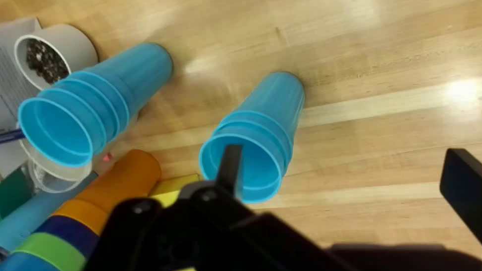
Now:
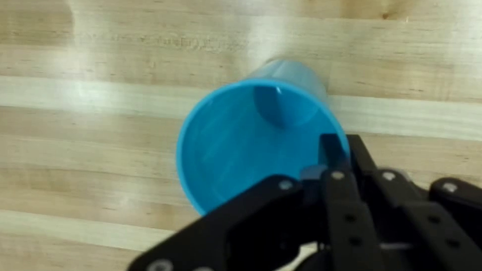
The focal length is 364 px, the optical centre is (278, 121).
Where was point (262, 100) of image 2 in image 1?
out of view
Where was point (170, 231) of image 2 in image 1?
out of view
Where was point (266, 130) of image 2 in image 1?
out of view
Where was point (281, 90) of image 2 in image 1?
out of view
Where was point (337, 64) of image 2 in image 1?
out of view
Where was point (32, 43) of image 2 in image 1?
[387, 70]
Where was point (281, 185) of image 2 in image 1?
on the gripper
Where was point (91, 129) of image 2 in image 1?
[436, 118]
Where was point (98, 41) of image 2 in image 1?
[445, 55]
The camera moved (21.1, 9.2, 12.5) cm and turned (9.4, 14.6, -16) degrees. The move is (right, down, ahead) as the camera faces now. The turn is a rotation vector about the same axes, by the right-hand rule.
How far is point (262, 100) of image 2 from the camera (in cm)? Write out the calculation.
Match in image 1: out of view, so can't triangulate
Depth by eye: about 26.5 cm
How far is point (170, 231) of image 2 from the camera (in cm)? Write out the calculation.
Match in image 1: out of view, so can't triangulate
Depth by eye: about 32.2 cm
